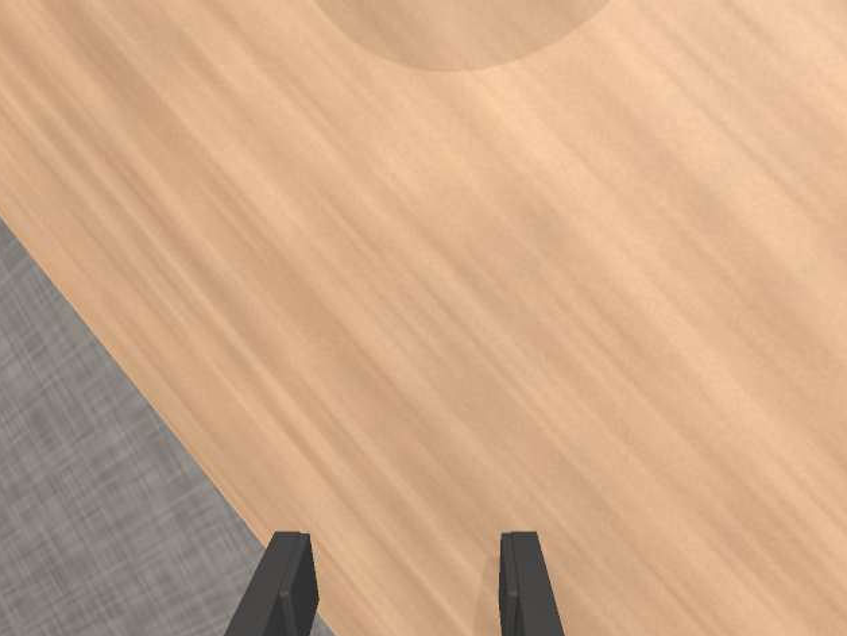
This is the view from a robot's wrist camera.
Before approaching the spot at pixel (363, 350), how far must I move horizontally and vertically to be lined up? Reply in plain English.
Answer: 1.1 cm to the left and 3.6 cm up should do it.
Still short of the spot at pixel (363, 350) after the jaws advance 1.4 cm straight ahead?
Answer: Yes.
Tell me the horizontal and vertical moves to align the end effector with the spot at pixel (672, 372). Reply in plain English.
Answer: You'd go 5.1 cm to the right and 4.0 cm up.
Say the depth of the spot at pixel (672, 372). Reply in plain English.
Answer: 9.9 cm from the camera.
